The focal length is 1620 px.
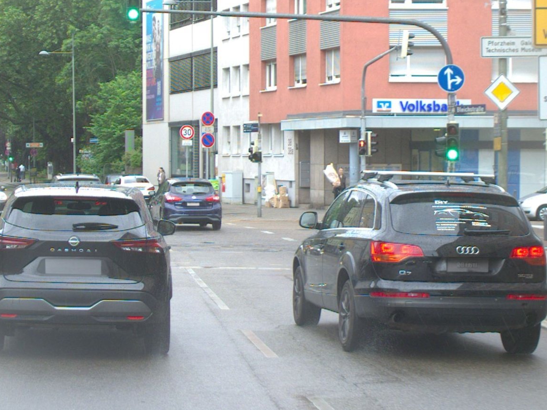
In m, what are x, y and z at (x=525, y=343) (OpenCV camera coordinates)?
(2.50, 1.37, 16.25)

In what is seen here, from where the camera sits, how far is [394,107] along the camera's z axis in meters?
60.1

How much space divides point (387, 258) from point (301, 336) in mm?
2991

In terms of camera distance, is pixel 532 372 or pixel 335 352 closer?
pixel 532 372

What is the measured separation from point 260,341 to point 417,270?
2.58m

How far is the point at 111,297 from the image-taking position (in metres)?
14.1

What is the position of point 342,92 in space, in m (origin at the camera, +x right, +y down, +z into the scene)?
(2.66, -4.30, 62.58)

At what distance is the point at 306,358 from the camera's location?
15548mm

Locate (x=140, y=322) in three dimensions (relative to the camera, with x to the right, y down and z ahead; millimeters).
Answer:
(-1164, 1019, 14179)

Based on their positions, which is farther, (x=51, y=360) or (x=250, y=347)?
(x=250, y=347)

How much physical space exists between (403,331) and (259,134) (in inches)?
2330

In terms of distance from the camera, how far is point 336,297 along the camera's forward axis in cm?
1725

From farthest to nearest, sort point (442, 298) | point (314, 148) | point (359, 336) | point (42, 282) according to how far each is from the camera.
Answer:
point (314, 148) → point (359, 336) → point (442, 298) → point (42, 282)

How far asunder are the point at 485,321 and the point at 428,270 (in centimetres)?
69

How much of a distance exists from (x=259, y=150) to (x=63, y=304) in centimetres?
6086

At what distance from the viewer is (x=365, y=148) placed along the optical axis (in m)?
64.4

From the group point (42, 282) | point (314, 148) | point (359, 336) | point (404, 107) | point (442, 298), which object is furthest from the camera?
point (314, 148)

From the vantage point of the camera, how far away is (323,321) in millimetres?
18586

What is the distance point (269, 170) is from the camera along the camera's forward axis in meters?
73.0

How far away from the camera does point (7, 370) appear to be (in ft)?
45.6

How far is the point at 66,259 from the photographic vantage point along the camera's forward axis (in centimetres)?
1407

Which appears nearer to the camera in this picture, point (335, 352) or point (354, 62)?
point (335, 352)

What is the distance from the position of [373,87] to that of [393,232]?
150 ft
